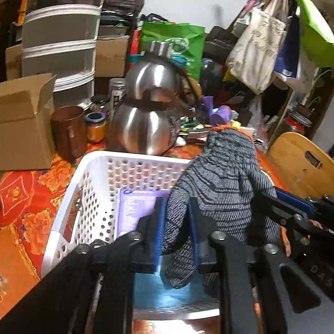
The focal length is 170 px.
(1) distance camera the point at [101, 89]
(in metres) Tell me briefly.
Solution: It's about 0.776 m away.
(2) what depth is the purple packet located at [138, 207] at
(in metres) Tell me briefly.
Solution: I'd say 0.232 m.
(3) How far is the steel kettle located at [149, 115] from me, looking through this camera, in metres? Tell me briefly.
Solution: About 0.341 m.
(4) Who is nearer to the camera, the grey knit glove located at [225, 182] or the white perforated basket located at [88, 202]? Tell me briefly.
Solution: The grey knit glove, it seems.
